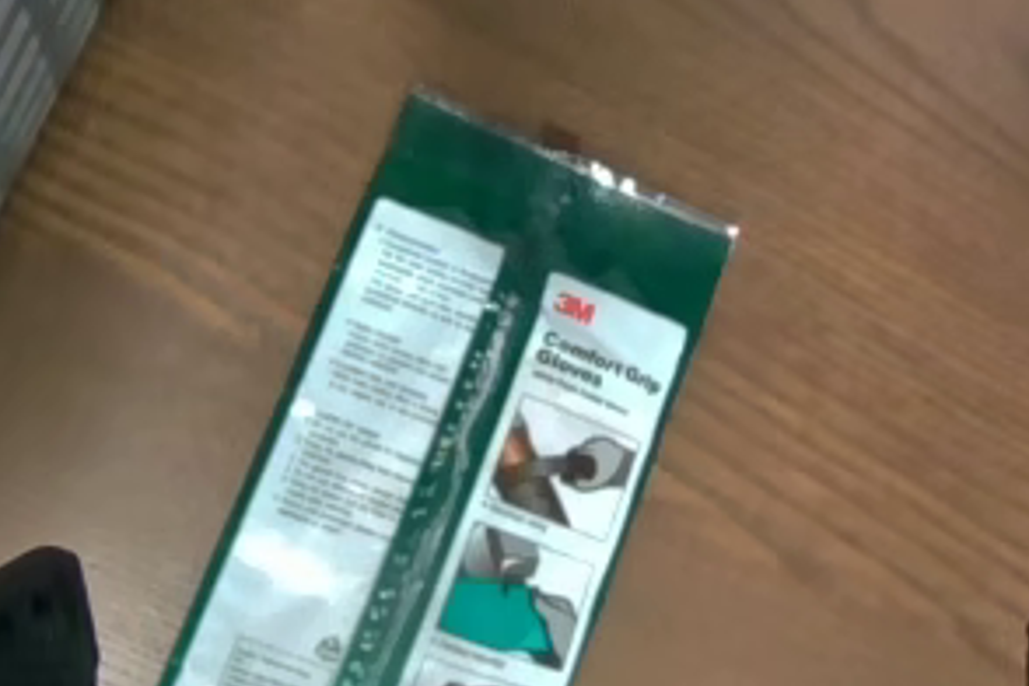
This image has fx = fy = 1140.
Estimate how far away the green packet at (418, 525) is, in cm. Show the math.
Real size: about 13.6 cm
Edges: (256, 459), (603, 601)
Apparent size = sqrt((603 - 256)^2 + (601 - 459)^2) = 375 px
Distance = focal length * real size / apparent size = 1140 * 13.6 / 375 = 41.3 cm
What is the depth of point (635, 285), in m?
0.444
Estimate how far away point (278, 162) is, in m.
0.424
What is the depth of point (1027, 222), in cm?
50.2
